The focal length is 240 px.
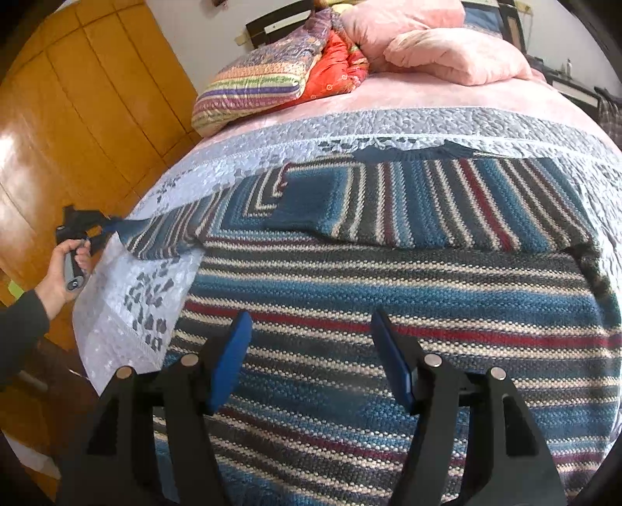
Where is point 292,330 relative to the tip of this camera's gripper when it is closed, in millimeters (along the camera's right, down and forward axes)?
(-21, 36, 89)

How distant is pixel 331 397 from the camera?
0.169m

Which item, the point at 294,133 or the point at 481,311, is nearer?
the point at 481,311

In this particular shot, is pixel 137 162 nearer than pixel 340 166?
No

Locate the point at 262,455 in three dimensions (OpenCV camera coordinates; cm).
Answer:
(-4.4, 17.4, 14.8)

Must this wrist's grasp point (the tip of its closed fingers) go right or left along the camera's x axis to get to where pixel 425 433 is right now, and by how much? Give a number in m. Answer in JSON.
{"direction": "right", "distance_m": 0.029}

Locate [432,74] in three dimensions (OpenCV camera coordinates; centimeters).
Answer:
(42.1, -63.3, 57.5)

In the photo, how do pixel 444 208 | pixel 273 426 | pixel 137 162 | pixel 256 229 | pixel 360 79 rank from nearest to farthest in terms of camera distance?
1. pixel 273 426
2. pixel 444 208
3. pixel 256 229
4. pixel 360 79
5. pixel 137 162

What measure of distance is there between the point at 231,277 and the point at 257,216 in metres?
0.102

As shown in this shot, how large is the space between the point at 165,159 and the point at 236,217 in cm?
199.3

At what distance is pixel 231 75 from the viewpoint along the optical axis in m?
0.645

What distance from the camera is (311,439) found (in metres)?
0.148

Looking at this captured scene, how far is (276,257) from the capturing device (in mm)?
282

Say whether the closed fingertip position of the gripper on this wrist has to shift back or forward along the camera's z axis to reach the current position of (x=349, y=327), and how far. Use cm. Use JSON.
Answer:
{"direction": "forward", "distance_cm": 7.4}

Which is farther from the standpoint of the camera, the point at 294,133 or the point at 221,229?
the point at 294,133

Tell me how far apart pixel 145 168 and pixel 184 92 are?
90.9cm

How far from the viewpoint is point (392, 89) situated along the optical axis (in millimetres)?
591

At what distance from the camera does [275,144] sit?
52.6cm

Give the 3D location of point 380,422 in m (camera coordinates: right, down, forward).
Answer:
(0.052, 0.128, 0.143)

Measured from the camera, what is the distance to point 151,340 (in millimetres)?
283

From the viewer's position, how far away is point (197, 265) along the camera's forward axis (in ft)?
1.115

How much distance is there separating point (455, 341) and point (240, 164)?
1.791ft

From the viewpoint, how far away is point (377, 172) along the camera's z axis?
30.2cm

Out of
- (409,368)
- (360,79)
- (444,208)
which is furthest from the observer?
(360,79)

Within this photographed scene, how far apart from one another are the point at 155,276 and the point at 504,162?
59.9 cm

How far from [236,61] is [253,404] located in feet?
3.471

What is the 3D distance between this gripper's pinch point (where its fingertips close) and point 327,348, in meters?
0.083
